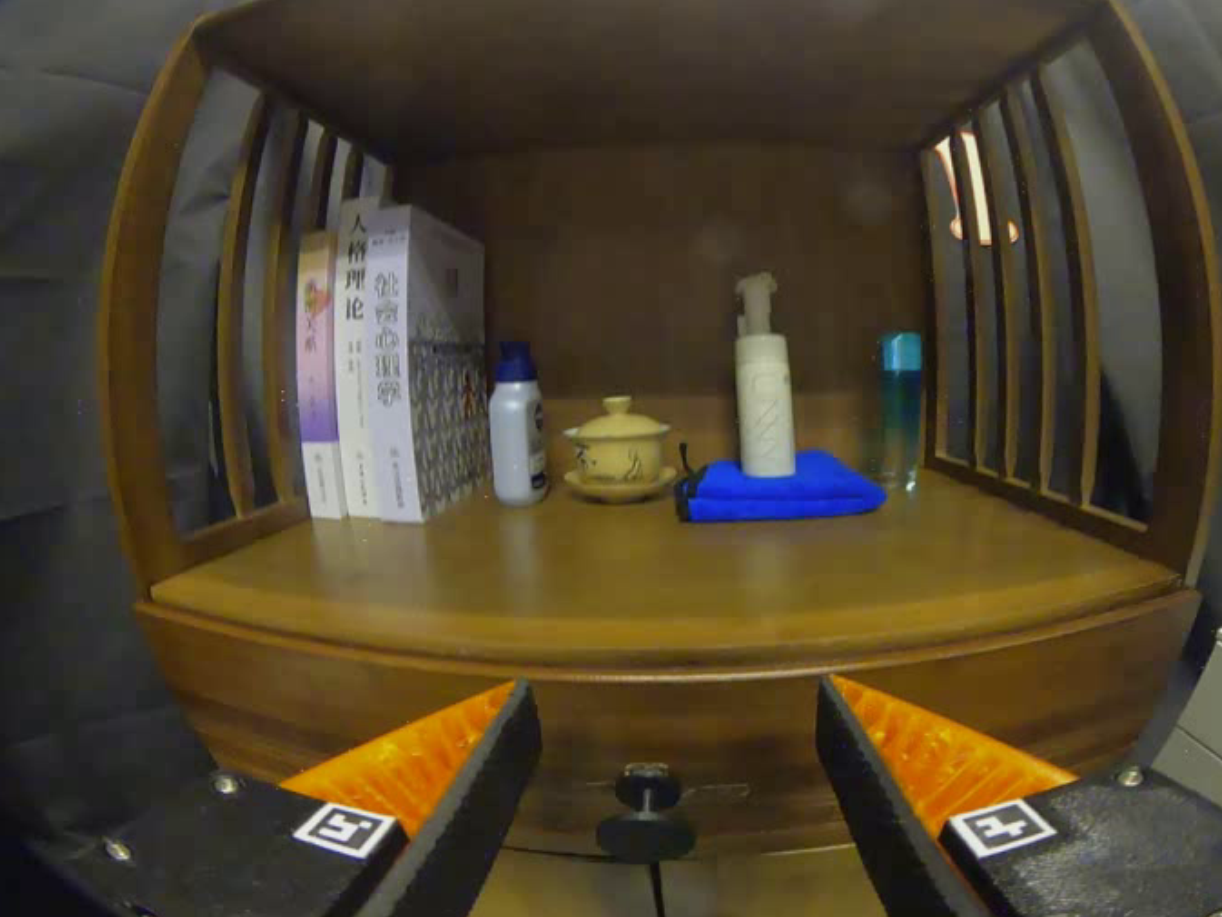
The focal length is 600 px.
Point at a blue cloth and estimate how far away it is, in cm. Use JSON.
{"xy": [825, 493], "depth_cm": 39.9}
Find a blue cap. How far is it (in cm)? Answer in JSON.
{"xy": [905, 353], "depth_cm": 45.8}
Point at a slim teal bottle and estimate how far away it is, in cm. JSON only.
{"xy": [897, 456], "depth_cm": 47.9}
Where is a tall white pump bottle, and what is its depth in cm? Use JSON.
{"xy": [759, 353], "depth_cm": 47.0}
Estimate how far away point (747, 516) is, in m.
0.394
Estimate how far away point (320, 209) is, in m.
0.372
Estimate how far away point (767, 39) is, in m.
0.308
